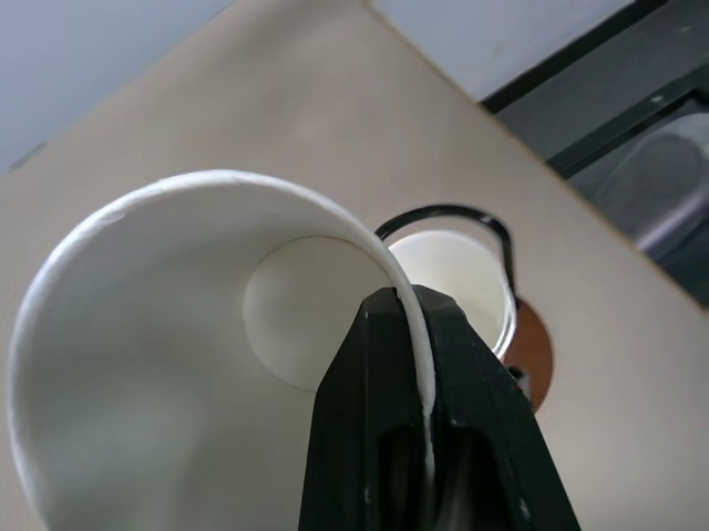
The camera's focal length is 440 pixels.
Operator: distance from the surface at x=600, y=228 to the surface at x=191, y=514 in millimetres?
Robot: 295
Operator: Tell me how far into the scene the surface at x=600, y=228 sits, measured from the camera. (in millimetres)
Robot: 292
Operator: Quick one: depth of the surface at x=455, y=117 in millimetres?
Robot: 362
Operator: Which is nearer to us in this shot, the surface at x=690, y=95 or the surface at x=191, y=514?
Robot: surface at x=191, y=514
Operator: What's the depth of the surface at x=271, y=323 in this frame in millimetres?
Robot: 138
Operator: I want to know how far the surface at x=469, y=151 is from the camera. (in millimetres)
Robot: 347
